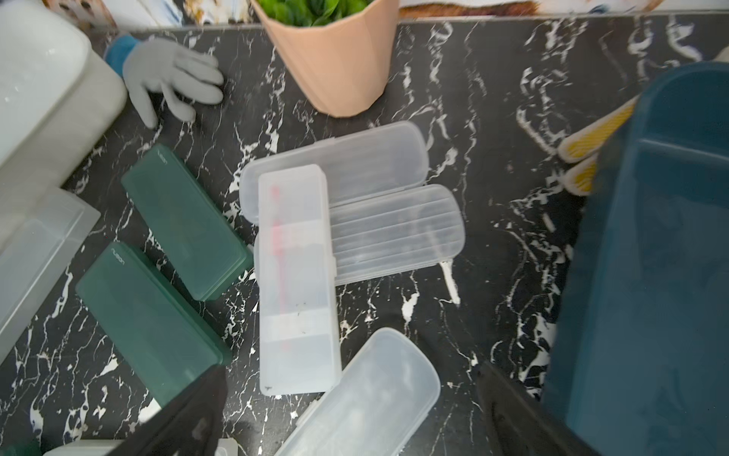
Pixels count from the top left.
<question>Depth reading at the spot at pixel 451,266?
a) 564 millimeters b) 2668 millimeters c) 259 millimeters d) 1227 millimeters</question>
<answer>c</answer>
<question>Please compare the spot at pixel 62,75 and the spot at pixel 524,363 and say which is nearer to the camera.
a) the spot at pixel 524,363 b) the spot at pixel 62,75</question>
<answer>a</answer>
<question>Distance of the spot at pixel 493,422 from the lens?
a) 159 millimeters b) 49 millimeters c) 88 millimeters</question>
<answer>c</answer>
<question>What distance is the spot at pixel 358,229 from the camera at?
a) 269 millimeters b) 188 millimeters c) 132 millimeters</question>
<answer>a</answer>
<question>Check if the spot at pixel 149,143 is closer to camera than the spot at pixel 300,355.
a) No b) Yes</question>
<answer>a</answer>
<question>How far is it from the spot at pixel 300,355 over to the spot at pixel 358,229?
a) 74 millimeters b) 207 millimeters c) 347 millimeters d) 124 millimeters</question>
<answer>d</answer>
